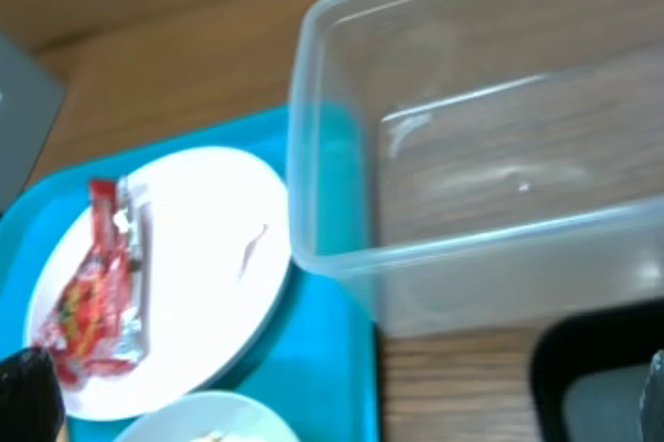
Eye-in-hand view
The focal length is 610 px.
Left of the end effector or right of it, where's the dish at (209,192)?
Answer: Left.
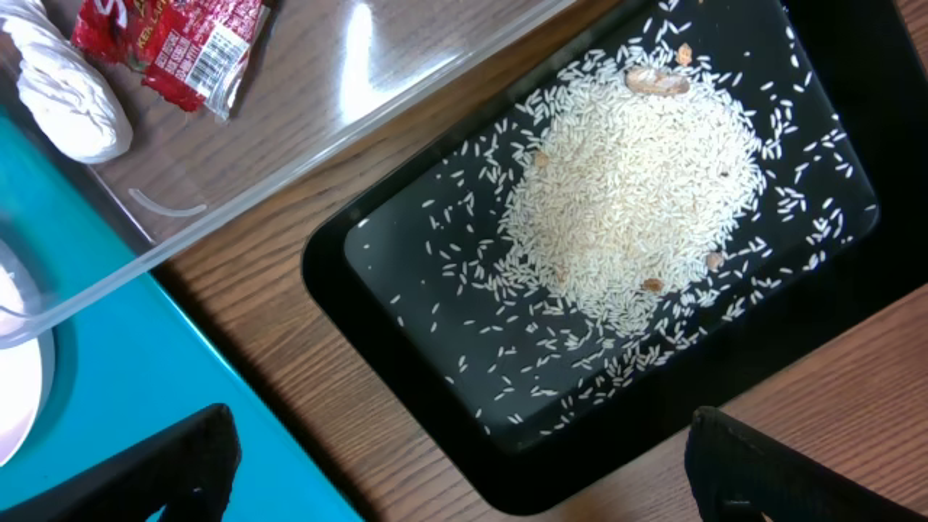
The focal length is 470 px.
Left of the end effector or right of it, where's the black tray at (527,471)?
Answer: Right.
